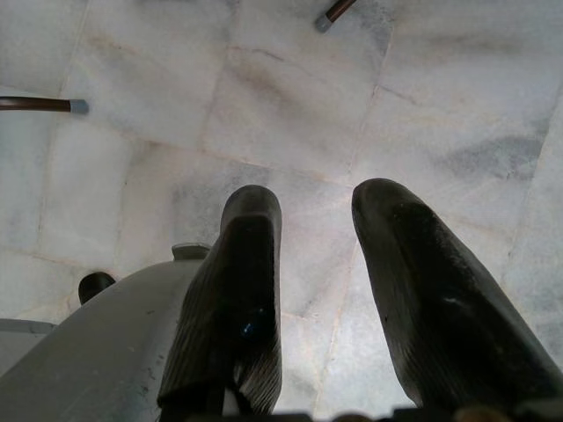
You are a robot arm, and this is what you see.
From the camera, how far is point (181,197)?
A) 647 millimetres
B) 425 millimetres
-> A)
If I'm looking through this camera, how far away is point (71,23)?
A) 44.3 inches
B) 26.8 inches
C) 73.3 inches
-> B)
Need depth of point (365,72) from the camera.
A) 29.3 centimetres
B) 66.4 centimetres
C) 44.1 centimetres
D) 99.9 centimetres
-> B)
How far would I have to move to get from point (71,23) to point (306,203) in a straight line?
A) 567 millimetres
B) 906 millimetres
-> A)
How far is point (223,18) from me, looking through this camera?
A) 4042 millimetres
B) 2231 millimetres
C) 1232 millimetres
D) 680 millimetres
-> D)
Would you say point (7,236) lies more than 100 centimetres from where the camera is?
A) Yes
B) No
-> B)
